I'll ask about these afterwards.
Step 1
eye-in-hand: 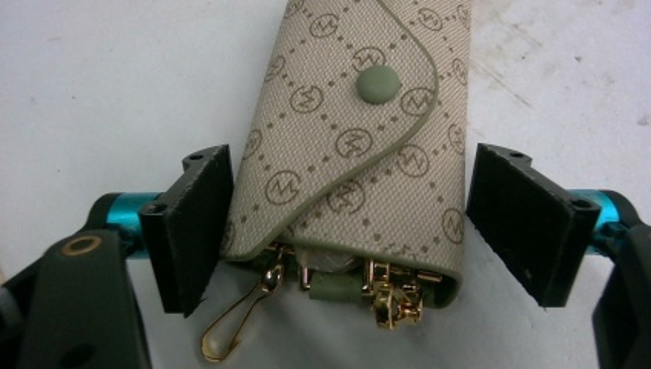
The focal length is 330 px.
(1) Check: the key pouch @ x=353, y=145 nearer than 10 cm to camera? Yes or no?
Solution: Yes
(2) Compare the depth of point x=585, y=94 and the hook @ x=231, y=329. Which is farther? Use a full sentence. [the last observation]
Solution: Out of point x=585, y=94 and the hook @ x=231, y=329, the one further from the camera is point x=585, y=94.
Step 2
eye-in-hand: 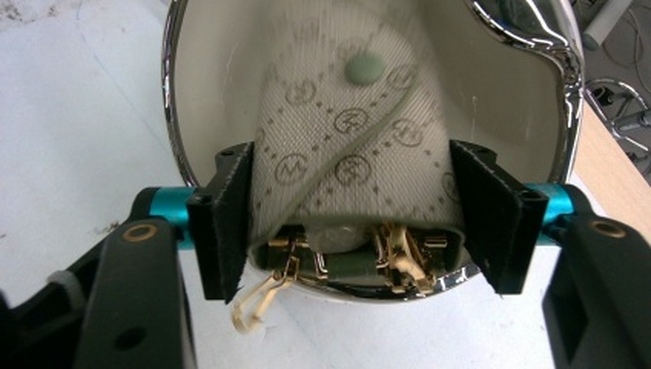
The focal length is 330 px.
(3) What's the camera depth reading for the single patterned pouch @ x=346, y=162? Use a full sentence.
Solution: Judging by eye, the single patterned pouch @ x=346, y=162 is 8.8 cm from the camera.
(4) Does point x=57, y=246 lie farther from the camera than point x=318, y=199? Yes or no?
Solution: Yes
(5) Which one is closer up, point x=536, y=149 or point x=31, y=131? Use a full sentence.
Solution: For point x=536, y=149 versus point x=31, y=131, closer to the camera is point x=536, y=149.
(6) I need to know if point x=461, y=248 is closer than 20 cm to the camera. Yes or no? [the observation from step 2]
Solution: Yes
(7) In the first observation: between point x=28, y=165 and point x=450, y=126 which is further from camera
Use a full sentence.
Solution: Checking point x=28, y=165 against point x=450, y=126, the farther from the camera turns out to be point x=28, y=165.
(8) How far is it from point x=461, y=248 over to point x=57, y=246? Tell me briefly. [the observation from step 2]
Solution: The 3D distance between point x=461, y=248 and point x=57, y=246 comes to 16.8 cm.
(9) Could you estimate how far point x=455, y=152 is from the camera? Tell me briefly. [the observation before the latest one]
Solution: The z-distance from the camera to point x=455, y=152 is 8.6 cm.
